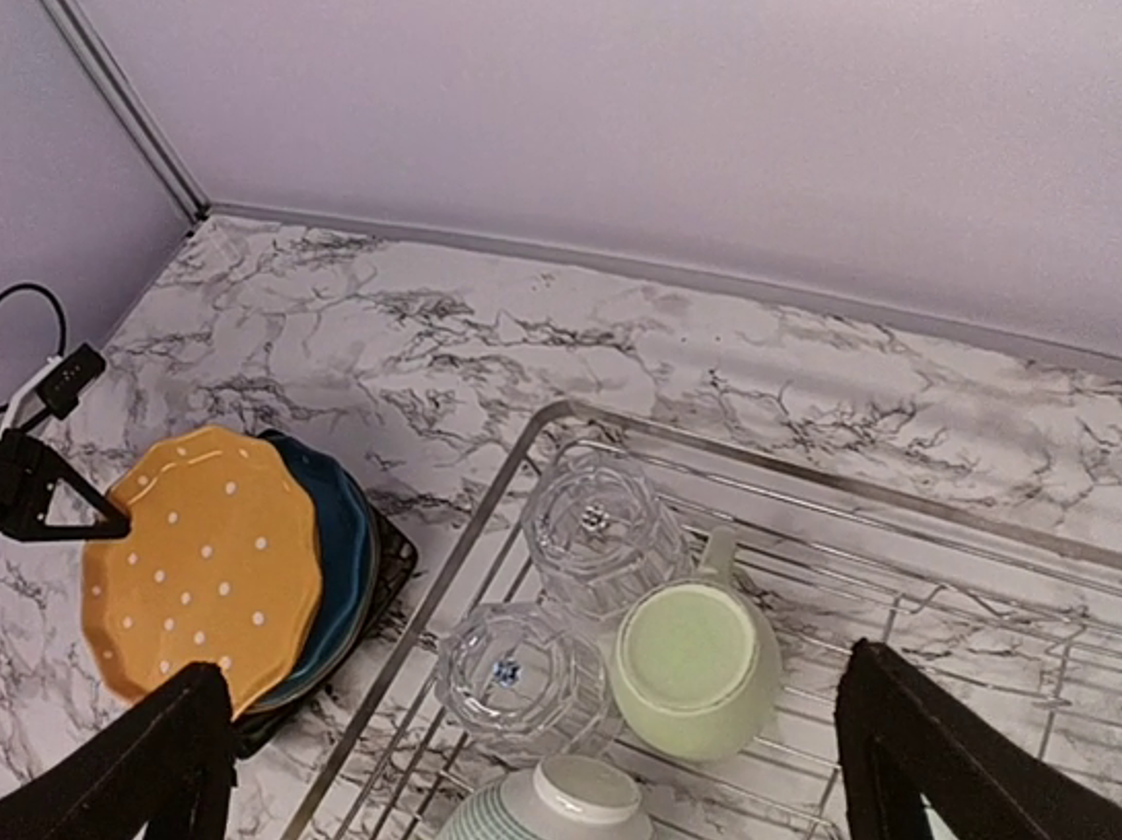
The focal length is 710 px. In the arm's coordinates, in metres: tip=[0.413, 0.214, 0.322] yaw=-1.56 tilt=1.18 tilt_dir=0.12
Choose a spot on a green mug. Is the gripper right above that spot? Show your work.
Green mug: at (692, 657)
Where the gripper would land: (674, 802)
Offset right in the picture: about 0.019 m
Offset up in the picture: about 0.050 m
Picture right, in the arm's axes = (cos(yaw), sin(yaw)) = (cos(-1.56), sin(-1.56)) = (0.011, -1.000)
Picture up, in the arm's axes = (-sin(yaw), cos(yaw)) = (1.000, 0.011)
Move = offset right * picture right + offset up * picture up = 0.019 * (0.011, -1.000) + 0.050 * (1.000, 0.011) = (0.050, -0.018) m
Target = tip + move = (0.413, 0.214) + (0.050, -0.018) = (0.463, 0.196) m
Distance to move = sqrt(0.050^2 + (-0.018)^2) = 0.053 m
Lined up (within 0.02 m)? 0.053 >= 0.02, so no
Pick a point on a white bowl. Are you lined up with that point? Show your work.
White bowl: at (573, 801)
Where the gripper would land: (674, 802)
Offset right in the picture: about -0.036 m
Offset up in the picture: about -0.003 m
Picture right, in the arm's axes = (cos(yaw), sin(yaw)) = (cos(-1.56), sin(-1.56)) = (0.011, -1.000)
Picture up, in the arm's axes = (-sin(yaw), cos(yaw)) = (1.000, 0.011)
Move = offset right * picture right + offset up * picture up = -0.036 * (0.011, -1.000) + (-0.003) * (1.000, 0.011) = (-0.003, 0.036) m
Target = tip + move = (0.413, 0.214) + (-0.003, 0.036) = (0.410, 0.250) m
Distance to move = sqrt((-0.003)^2 + 0.036^2) = 0.036 m
Lined up (within 0.02 m)? 0.036 >= 0.02, so no
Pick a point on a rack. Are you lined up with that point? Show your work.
Rack: at (1063, 637)
Where the gripper would land: (674, 802)
Offset right in the picture: about 0.241 m
Offset up in the picture: about 0.046 m
Picture right, in the arm's axes = (cos(yaw), sin(yaw)) = (cos(-1.56), sin(-1.56)) = (0.011, -1.000)
Picture up, in the arm's axes = (-sin(yaw), cos(yaw)) = (1.000, 0.011)
Move = offset right * picture right + offset up * picture up = 0.241 * (0.011, -1.000) + 0.046 * (1.000, 0.011) = (0.049, -0.240) m
Target = tip + move = (0.413, 0.214) + (0.049, -0.240) = (0.462, -0.026) m
Distance to move = sqrt(0.049^2 + (-0.240)^2) = 0.245 m
Lined up (within 0.02 m)? 0.245 >= 0.02, so no
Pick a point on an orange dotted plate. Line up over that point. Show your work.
Orange dotted plate: at (213, 581)
Where the gripper would land: (674, 802)
Offset right in the picture: about -0.263 m
Offset up in the picture: about 0.124 m
Picture right, in the arm's axes = (cos(yaw), sin(yaw)) = (cos(-1.56), sin(-1.56)) = (0.011, -1.000)
Picture up, in the arm's axes = (-sin(yaw), cos(yaw)) = (1.000, 0.011)
Move = offset right * picture right + offset up * picture up = -0.263 * (0.011, -1.000) + 0.124 * (1.000, 0.011) = (0.121, 0.264) m
Target = tip + move = (0.413, 0.214) + (0.121, 0.264) = (0.534, 0.478) m
Distance to move = sqrt(0.121^2 + 0.264^2) = 0.290 m
Lined up to begin with (within 0.02 m)? 0.290 >= 0.02, so no
